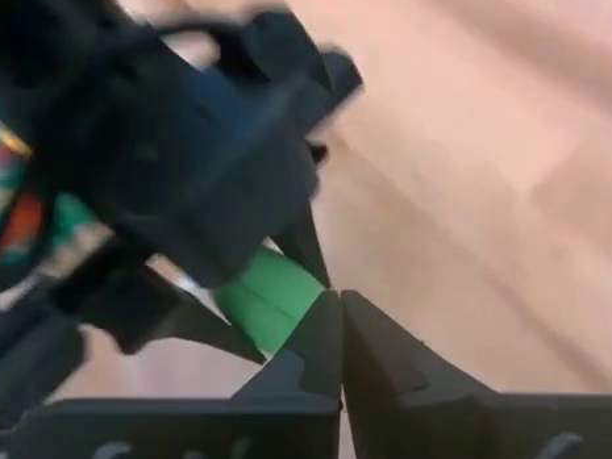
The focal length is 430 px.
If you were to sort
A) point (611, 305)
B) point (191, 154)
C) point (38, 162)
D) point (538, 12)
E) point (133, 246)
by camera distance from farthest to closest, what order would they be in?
1. point (538, 12)
2. point (611, 305)
3. point (133, 246)
4. point (38, 162)
5. point (191, 154)

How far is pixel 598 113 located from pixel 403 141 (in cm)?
11.0

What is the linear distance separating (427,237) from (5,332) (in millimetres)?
215

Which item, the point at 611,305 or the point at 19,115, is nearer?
the point at 19,115

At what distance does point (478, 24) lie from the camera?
280 mm

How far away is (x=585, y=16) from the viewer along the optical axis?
0.256 m

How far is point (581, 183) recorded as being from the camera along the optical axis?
0.237 meters

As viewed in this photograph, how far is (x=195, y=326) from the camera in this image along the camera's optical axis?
172 millimetres

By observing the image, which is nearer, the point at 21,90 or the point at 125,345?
the point at 21,90

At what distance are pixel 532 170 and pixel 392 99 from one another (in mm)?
101

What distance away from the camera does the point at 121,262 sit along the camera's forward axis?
0.489ft

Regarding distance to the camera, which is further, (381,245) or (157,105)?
(381,245)

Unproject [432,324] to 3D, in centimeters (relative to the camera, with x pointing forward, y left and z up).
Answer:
(25.0, -7.4, -5.6)

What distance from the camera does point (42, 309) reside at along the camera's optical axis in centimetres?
13.7

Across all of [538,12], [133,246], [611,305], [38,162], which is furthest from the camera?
[538,12]

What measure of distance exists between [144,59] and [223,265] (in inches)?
2.60

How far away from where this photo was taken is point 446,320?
248mm

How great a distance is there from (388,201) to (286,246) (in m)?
0.102

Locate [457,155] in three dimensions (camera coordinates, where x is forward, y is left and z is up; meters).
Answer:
(0.267, -0.094, 0.046)

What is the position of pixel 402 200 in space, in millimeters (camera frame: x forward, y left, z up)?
(274, -61, 19)

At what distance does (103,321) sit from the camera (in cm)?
14.6

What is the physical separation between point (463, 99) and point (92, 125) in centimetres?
22.9

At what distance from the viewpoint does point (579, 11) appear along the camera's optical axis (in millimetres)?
258
